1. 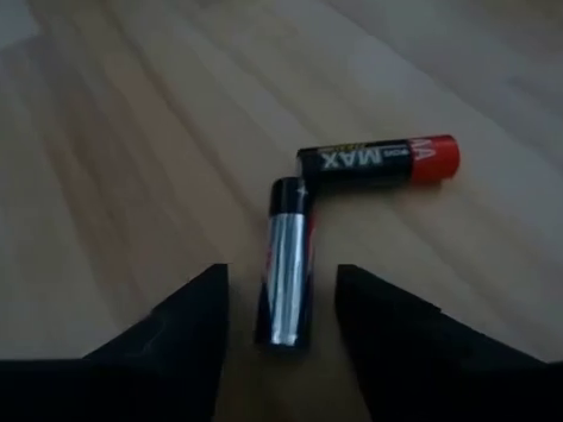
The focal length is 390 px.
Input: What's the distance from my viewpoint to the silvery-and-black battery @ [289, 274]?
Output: Approx. 10.1 cm
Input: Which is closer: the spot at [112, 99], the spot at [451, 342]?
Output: The spot at [451, 342]
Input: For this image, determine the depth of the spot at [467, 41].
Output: Approx. 16.7 cm
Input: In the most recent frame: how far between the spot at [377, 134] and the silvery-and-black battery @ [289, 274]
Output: Approx. 6.7 cm
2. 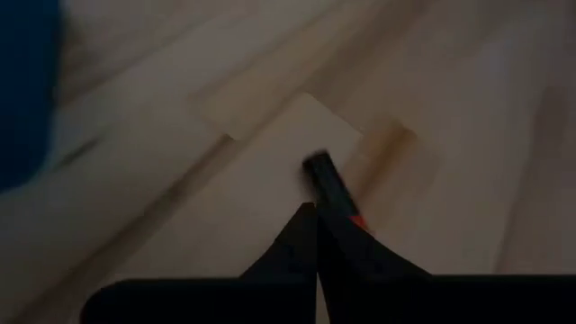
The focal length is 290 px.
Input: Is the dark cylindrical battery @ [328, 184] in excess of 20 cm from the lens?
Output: No
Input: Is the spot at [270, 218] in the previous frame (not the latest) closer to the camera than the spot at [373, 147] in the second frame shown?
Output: Yes
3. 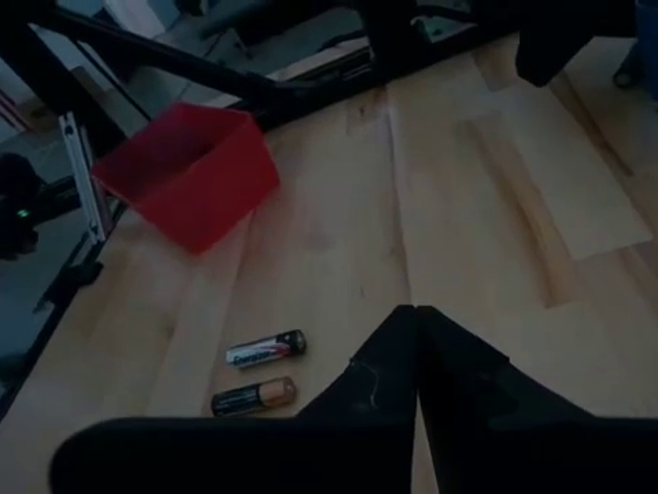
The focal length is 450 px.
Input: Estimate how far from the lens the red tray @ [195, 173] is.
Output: Approx. 37.6 cm
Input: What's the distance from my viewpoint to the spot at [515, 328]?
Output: Approx. 21.8 cm
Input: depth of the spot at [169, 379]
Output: Approx. 31.2 cm
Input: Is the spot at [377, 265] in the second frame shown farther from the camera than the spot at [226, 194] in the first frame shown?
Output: No
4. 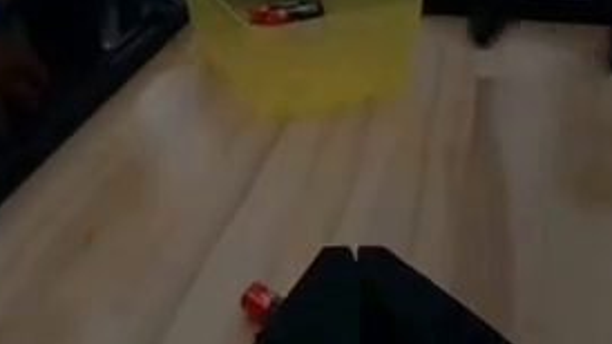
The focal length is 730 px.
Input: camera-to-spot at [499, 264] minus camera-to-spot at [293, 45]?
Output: Approx. -11.0 cm
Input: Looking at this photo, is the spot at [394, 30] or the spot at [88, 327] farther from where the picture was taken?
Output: The spot at [394, 30]
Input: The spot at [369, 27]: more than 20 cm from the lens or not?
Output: Yes
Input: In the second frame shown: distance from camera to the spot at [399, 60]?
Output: Approx. 19.6 cm
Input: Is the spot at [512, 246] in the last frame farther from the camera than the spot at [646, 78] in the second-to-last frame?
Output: Yes
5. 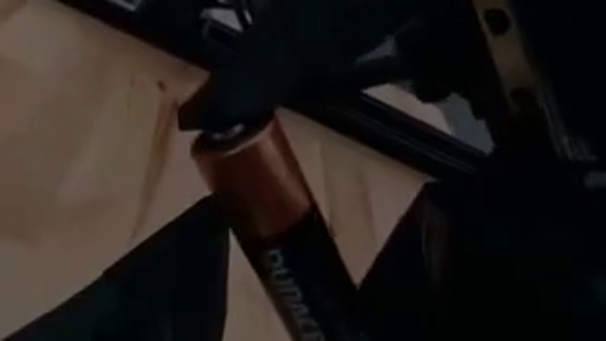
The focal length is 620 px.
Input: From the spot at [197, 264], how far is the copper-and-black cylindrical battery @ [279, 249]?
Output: Approx. 1.9 cm
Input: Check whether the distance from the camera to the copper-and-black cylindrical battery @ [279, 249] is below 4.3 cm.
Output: No
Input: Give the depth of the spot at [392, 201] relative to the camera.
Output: Approx. 54.2 cm
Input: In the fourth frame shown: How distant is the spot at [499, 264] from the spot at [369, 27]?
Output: Approx. 18.9 cm
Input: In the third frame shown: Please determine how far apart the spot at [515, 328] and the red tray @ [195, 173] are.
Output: Approx. 27.7 cm
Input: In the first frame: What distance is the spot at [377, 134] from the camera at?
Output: Approx. 14.0 cm
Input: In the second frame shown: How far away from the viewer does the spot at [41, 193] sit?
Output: Approx. 11.1 cm
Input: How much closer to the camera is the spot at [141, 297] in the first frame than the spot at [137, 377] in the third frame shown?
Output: 22.1 cm
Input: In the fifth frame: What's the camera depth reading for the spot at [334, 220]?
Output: Approx. 47.3 cm
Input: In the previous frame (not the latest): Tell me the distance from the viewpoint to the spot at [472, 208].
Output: Approx. 38.4 cm
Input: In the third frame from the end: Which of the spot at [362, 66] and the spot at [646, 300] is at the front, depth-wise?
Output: The spot at [646, 300]
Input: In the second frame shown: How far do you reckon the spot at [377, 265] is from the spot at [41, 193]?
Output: Approx. 12.4 cm
